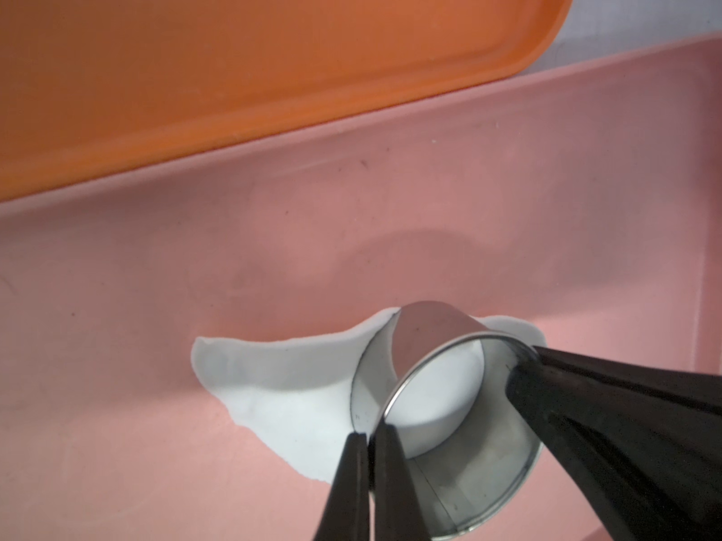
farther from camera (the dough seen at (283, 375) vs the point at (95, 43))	dough seen at (283, 375)
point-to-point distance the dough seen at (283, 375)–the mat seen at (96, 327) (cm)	6
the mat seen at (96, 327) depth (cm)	9
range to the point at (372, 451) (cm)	8
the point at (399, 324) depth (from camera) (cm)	11
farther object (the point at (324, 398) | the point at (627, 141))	point at (627, 141)
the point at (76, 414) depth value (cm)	9
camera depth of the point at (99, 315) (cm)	9
